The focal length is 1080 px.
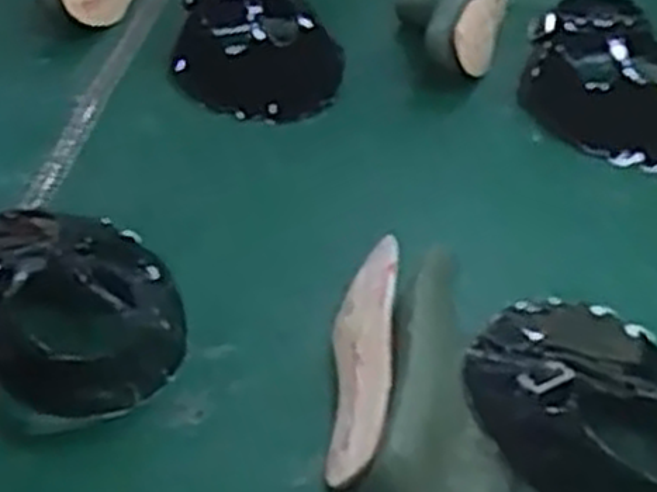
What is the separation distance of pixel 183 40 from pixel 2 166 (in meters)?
0.20

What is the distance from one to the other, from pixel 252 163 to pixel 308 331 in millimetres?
180

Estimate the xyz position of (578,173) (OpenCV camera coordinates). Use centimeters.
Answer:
(19.3, -5.8, 87.5)

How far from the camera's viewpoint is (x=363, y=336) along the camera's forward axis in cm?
62.4

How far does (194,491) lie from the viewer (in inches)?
23.13

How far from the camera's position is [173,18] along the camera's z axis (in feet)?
3.10

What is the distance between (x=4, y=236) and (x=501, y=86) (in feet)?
1.56

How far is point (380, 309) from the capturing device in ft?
2.07

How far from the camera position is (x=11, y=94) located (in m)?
0.87

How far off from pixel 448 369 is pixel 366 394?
0.149 ft

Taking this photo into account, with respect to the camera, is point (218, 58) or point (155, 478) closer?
point (155, 478)

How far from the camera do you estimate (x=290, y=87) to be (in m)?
0.89

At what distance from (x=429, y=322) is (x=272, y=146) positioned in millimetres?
284

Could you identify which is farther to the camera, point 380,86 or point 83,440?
point 380,86

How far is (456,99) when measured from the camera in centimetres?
94.1

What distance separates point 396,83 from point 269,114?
13.3 centimetres

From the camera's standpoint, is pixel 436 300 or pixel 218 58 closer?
pixel 436 300

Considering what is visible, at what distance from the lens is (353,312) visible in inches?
25.33

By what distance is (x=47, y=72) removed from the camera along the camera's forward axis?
35.48 inches

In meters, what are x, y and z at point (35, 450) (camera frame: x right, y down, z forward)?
(-0.162, 0.113, 0.592)

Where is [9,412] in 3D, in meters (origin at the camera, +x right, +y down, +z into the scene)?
(-0.179, 0.094, 0.595)
